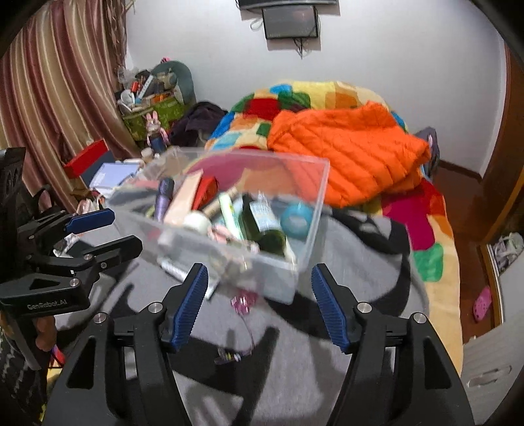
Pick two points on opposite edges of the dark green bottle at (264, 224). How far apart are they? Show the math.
True span ~ 3.9 cm
Opposite edges: (244, 236), (276, 218)
Span in pixels = sqrt((276 - 244)**2 + (236 - 218)**2) = 37 px
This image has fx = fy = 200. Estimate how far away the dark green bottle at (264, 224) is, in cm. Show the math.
Distance = focal length * true span / span in pixels = 200 * 3.9 / 37 = 21.1 cm
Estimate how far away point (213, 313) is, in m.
0.179
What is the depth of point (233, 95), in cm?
157.9
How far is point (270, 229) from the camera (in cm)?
19.9
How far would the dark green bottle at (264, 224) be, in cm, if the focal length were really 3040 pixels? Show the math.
Distance = focal length * true span / span in pixels = 3040 * 3.9 / 37 = 320.4 cm
